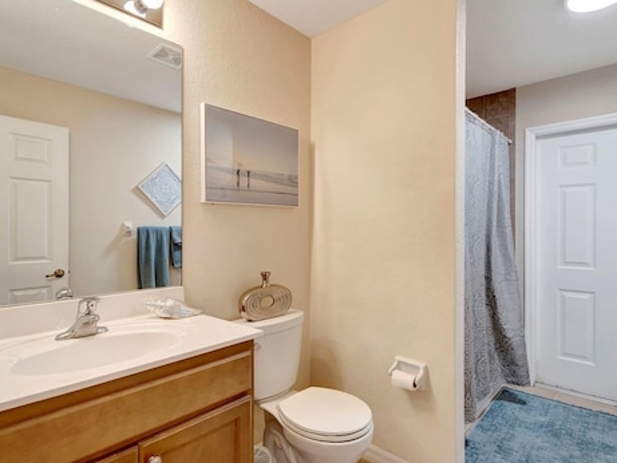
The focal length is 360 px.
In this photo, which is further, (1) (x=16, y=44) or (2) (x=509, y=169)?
(2) (x=509, y=169)

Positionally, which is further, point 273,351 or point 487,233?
point 487,233

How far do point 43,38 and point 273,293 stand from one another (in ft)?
4.47

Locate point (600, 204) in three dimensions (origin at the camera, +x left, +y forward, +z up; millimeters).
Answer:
(-2016, 2421, 191)

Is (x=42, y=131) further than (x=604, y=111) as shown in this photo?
No

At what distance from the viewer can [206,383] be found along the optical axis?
3.78 feet

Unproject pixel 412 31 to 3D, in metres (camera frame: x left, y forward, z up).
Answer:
(-0.50, 1.70, 0.96)

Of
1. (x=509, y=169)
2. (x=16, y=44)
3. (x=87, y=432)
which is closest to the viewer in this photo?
(x=87, y=432)

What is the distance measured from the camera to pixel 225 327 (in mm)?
1357

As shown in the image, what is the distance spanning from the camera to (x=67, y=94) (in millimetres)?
1316

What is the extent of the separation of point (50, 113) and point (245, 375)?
44.2 inches

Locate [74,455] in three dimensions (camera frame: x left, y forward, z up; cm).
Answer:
(54, 90, -52)

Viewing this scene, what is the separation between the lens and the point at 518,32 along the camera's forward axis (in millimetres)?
1989

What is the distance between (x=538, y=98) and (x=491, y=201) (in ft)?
3.30

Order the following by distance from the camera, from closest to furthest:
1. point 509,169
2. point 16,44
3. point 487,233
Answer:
point 16,44 → point 487,233 → point 509,169

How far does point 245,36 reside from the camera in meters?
1.83

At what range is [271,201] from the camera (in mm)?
1925

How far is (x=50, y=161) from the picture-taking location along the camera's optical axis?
128cm

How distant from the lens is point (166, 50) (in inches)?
60.3

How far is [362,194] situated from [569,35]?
1.53m

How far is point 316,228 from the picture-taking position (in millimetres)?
2168

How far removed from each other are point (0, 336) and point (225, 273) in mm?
816

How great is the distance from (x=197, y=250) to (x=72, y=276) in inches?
18.7
